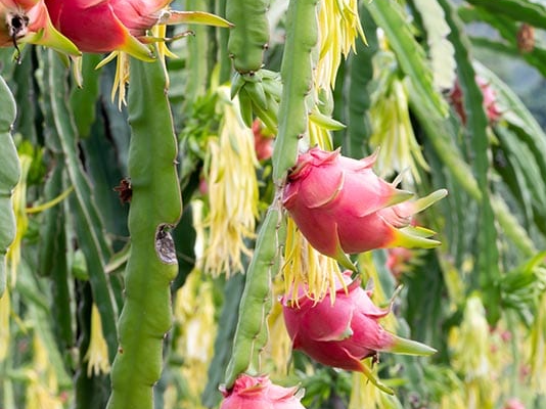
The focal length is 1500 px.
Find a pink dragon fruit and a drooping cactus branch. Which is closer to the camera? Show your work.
Pink dragon fruit: at (353, 206), depth ≈ 109.1 cm
Drooping cactus branch: at (144, 261), depth ≈ 128.2 cm
Comparison: 109.1 < 128.2
Closer: pink dragon fruit
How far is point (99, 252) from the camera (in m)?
1.82
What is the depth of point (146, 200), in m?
1.28
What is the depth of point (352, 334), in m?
1.18
